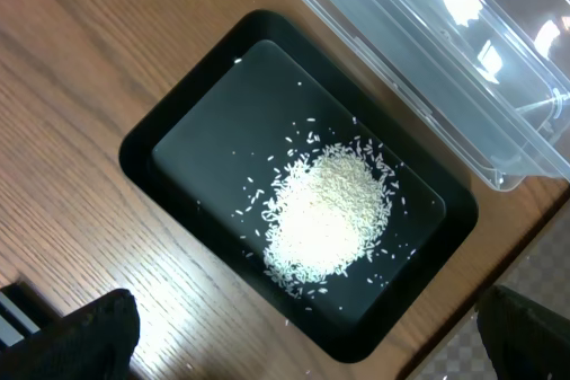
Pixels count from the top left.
I need to know whether the black tray near (181, 164) is too wide for fingers that open to 400 millimeters. Is it?
(A) Yes
(B) No
Answer: B
which way must the black tray near (181, 164) travel sideways to end up centred in the photo?
(A) right
(B) left
Answer: A
